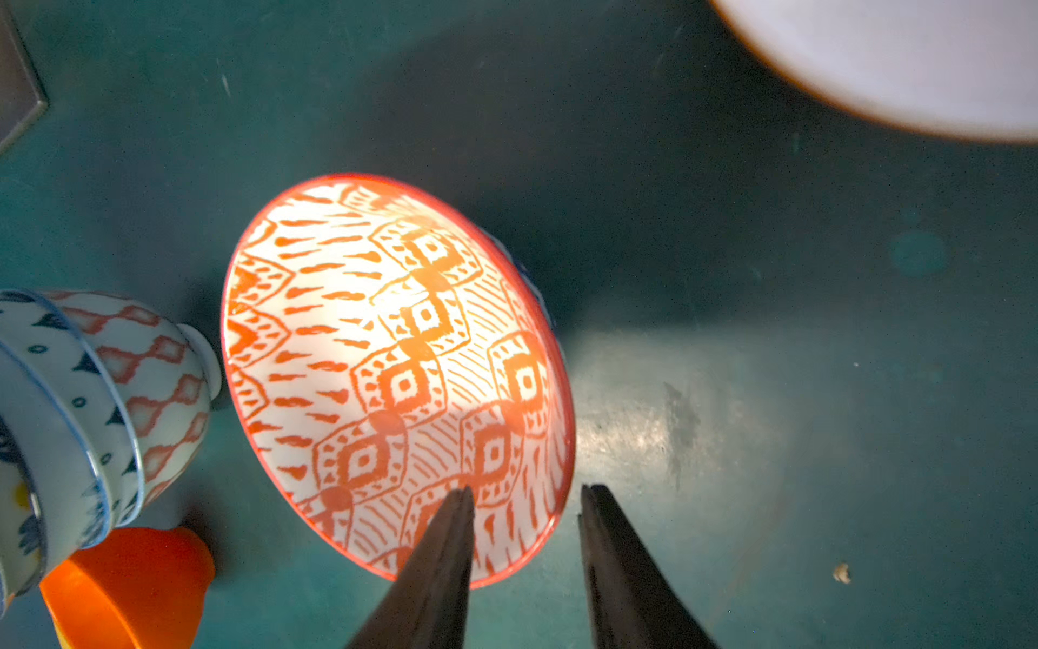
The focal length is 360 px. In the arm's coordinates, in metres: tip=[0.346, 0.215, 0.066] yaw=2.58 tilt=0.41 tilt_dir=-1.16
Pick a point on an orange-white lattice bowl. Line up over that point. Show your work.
Orange-white lattice bowl: pixel (393, 365)
Spot straight below the gripper: (536, 522)
Gap right in the picture: about -0.066 m
Gap up in the picture: about 0.020 m
Picture right, in the arm's axes = (cos(yaw), sin(yaw)) = (cos(2.58), sin(2.58)) = (-0.846, 0.533)
Picture up, in the arm's axes = (-sin(yaw), cos(yaw)) = (-0.533, -0.846)
Move = gap right * picture right + gap up * picture up = -0.066 * (-0.846, 0.533) + 0.020 * (-0.533, -0.846) = (0.045, -0.052) m
New position = tip + move = (0.346, 0.215) + (0.045, -0.052) = (0.391, 0.163) m
Distance to move = sqrt(0.045^2 + (-0.052)^2) = 0.069 m
Lined up before the move (within 0.02 m)? 0.069 >= 0.02, so no
